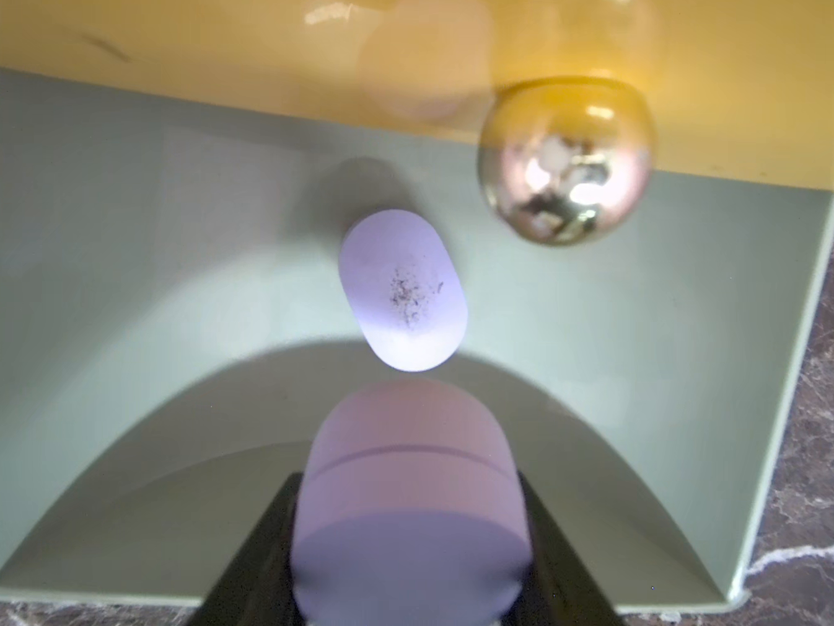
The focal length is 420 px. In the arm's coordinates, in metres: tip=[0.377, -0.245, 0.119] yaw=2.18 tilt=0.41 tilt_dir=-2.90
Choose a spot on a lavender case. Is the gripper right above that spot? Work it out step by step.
Lavender case: at (407, 497)
Going straight down, the gripper lands at: (405, 492)
Gap right in the picture: about -0.004 m
Gap up in the picture: about 0.017 m
Picture right, in the arm's axes = (cos(yaw), sin(yaw)) = (cos(2.18), sin(2.18)) = (-0.572, 0.820)
Picture up, in the arm's axes = (-sin(yaw), cos(yaw)) = (-0.820, -0.572)
Move = gap right * picture right + gap up * picture up = -0.004 * (-0.572, 0.820) + 0.017 * (-0.820, -0.572) = (-0.012, -0.013) m
New position = tip + move = (0.377, -0.245) + (-0.012, -0.013) = (0.365, -0.258) m
Distance to move = sqrt((-0.012)^2 + (-0.013)^2) = 0.018 m
Lined up (within 0.02 m)? 0.018 < 0.02, so yes
